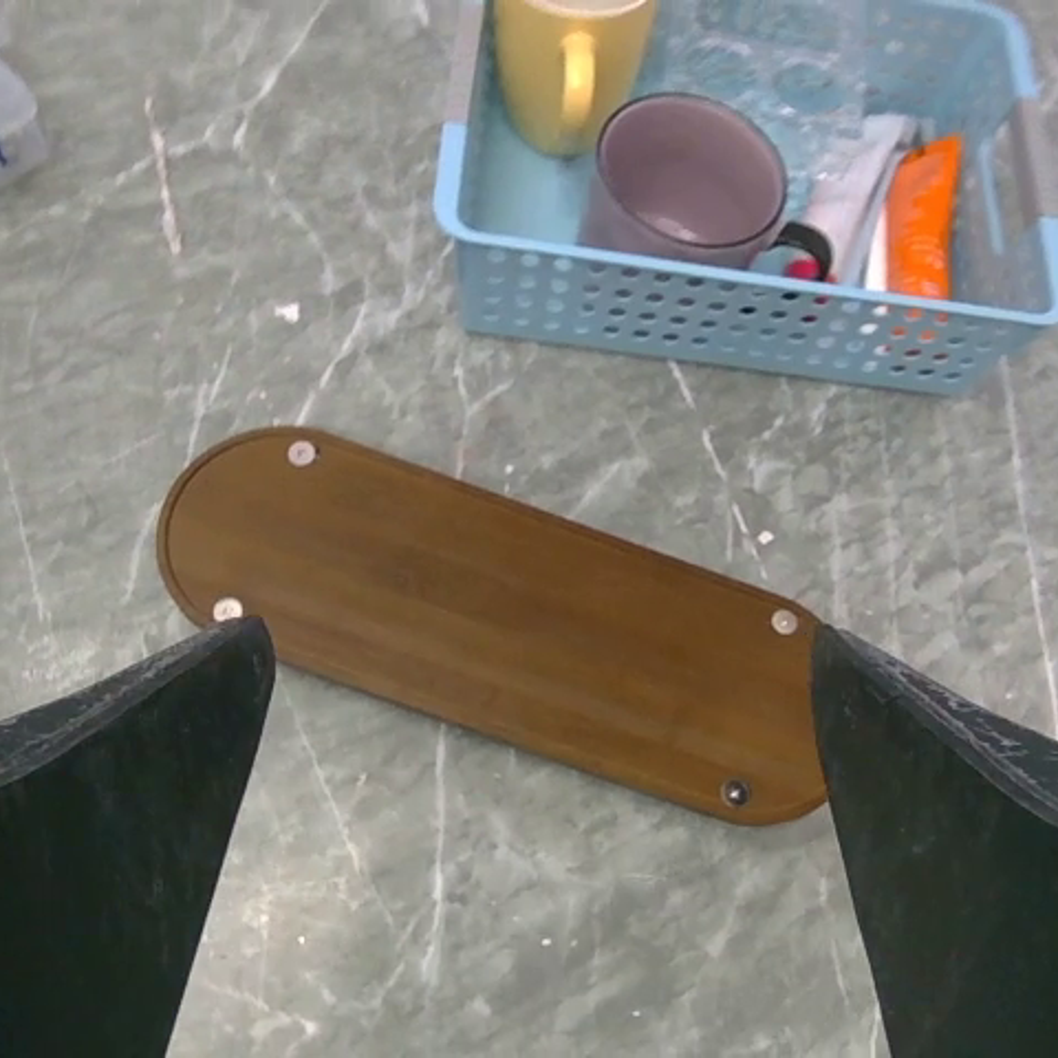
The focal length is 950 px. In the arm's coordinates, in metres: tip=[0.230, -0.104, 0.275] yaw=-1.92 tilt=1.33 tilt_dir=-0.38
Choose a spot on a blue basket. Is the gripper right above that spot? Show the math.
Blue basket: pixel (547, 292)
Where the gripper would land: (455, 853)
Error right in the picture ≈ 0.024 m
Error up in the picture ≈ 0.242 m
Picture right, in the arm's axes = (cos(yaw), sin(yaw)) = (cos(-1.92), sin(-1.92)) = (-0.342, -0.940)
Picture up, in the arm's axes = (-sin(yaw), cos(yaw)) = (0.940, -0.342)
Move = error right · picture right + error up · picture up = 0.024 · (-0.342, -0.940) + 0.242 · (0.940, -0.342) = (0.219, -0.105) m
Target = tip + move = (0.230, -0.104) + (0.219, -0.105) = (0.449, -0.209) m
Length of the move = √(0.219² + (-0.105)²) = 0.243 m
Lined up (within 0.02 m)? 0.243 ≥ 0.02, so no
